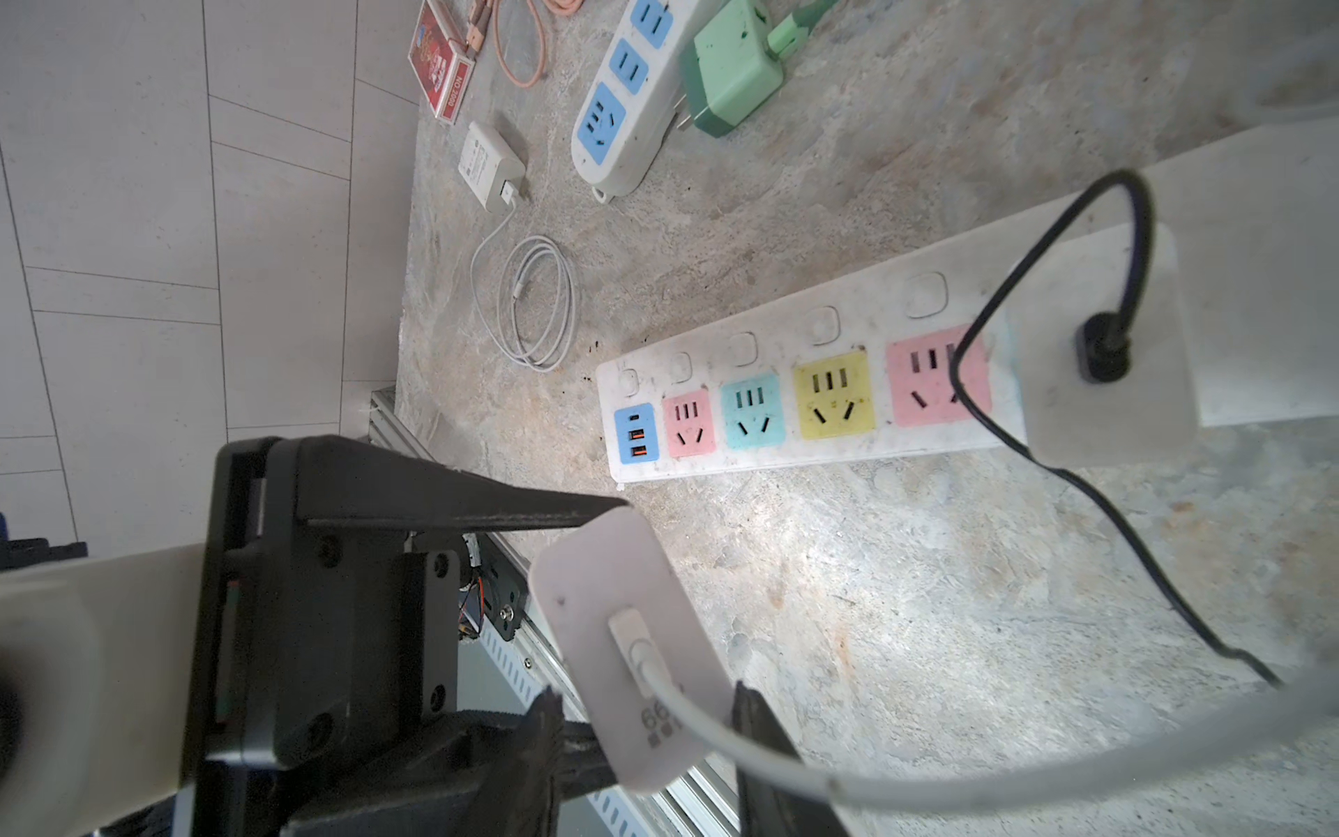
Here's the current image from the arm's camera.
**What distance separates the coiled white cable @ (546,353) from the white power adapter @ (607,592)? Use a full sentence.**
The 3D distance between the coiled white cable @ (546,353) and the white power adapter @ (607,592) comes to 344 mm.

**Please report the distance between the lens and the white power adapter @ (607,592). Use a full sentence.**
The distance between the lens and the white power adapter @ (607,592) is 104 mm.

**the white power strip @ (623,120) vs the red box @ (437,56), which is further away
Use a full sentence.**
Given the white power strip @ (623,120) and the red box @ (437,56), the farther one from the lens is the red box.

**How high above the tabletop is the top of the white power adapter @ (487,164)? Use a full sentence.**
Measured up from the tabletop, the highest point of the white power adapter @ (487,164) is at 28 mm.

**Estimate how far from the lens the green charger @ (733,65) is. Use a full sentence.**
The green charger @ (733,65) lies at roughly 245 mm from the camera.

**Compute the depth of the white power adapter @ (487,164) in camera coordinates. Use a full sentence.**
The camera sees the white power adapter @ (487,164) at a depth of 407 mm.

